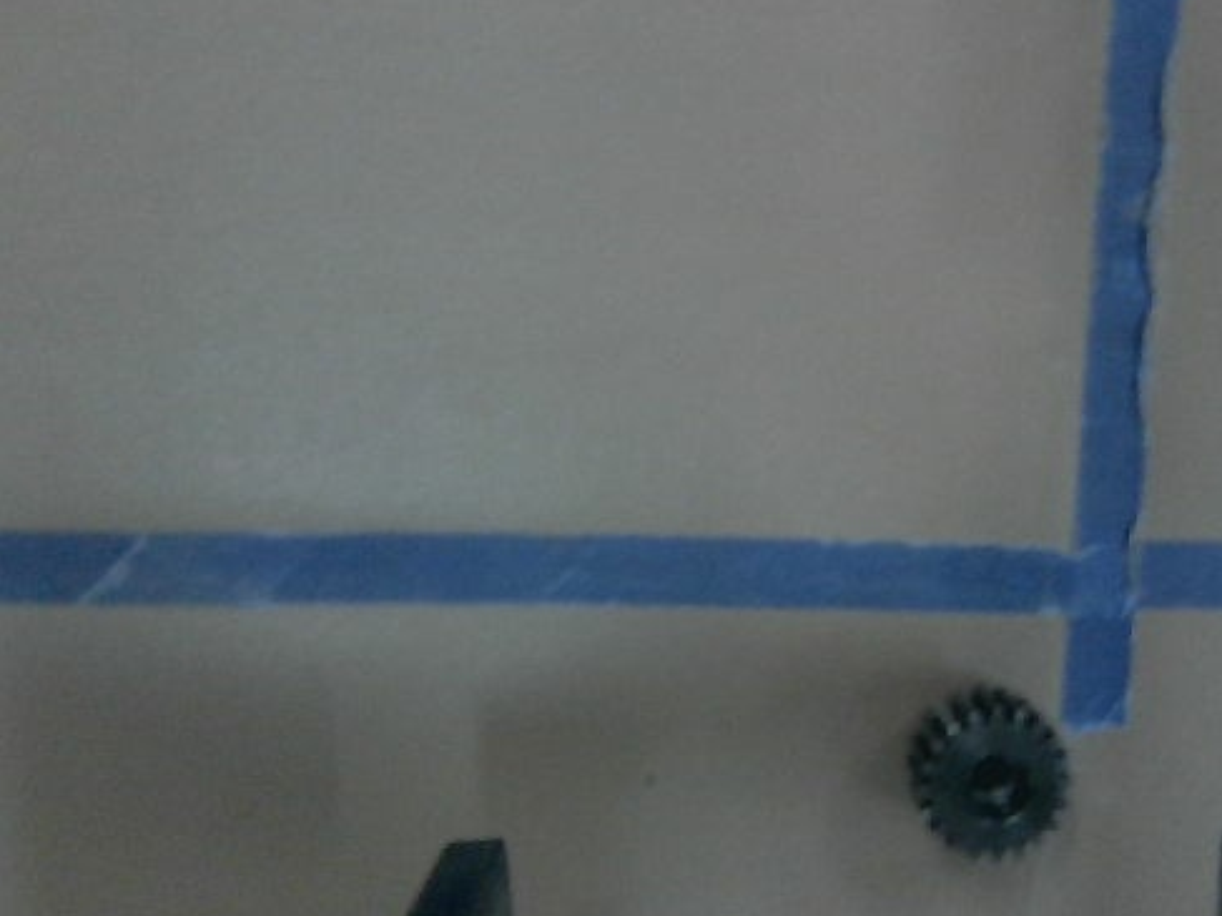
Q: Does the small black bearing gear stretch wider than 5 centimeters?
A: no
Q: Depth of the small black bearing gear from the viewer in cm?
A: 16.8
